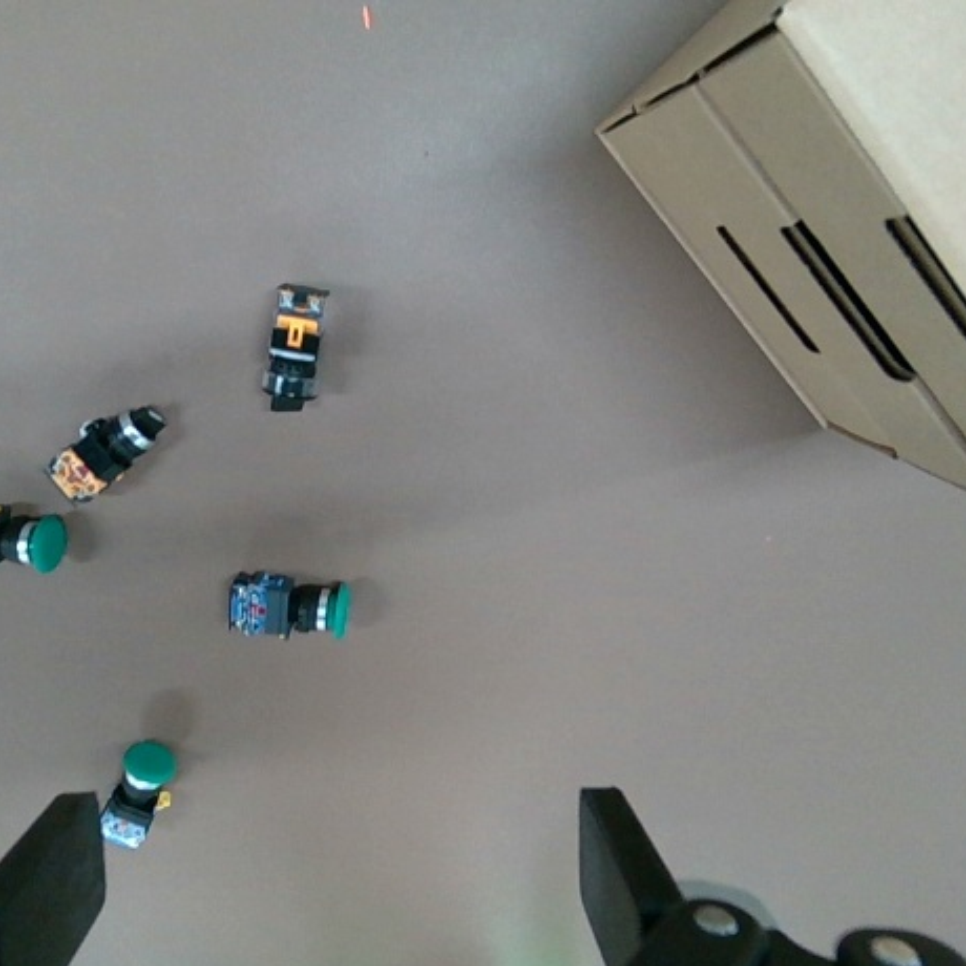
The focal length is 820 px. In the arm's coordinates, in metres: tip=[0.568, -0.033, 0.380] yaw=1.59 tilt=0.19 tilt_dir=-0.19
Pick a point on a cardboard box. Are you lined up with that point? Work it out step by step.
Cardboard box: at (733, 141)
Going straight down, the gripper lands at: (395, 425)
Gap right in the picture ≈ 0.142 m
Gap up in the picture ≈ 0.148 m
Picture right, in the arm's axes = (cos(yaw), sin(yaw)) = (cos(1.59), sin(1.59)) = (-0.019, 1.000)
Picture up, in the arm's axes = (-sin(yaw), cos(yaw)) = (-1.000, -0.019)
Move = gap right × picture right + gap up × picture up = 0.142 × (-0.019, 1.000) + 0.148 × (-1.000, -0.019) = (-0.151, 0.139) m
New position = tip + move = (0.568, -0.033) + (-0.151, 0.139) = (0.417, 0.106) m
Distance to move = √((-0.151)² + 0.139²) = 0.205 m
Lined up (within 0.02 m)? 0.205 ≥ 0.02, so no
